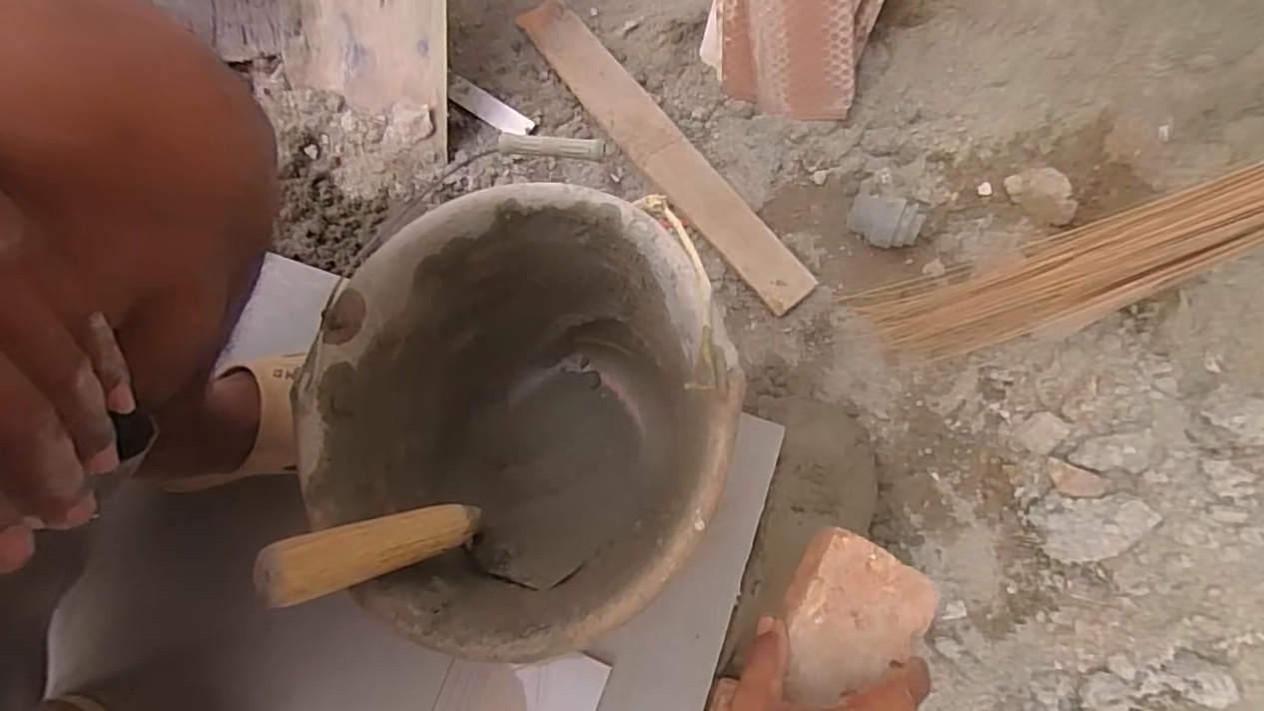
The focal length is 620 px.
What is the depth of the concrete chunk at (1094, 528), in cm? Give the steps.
Opposite edges: (1026, 517), (1162, 520)
True size ≈ 12.5 cm
Size in the image = √((1162 − 1026)² + (520 − 517)²) = 136 px
Depth = focal length × true size ÷ size in the image = 620 × 12.5 ÷ 136 = 57.0 cm
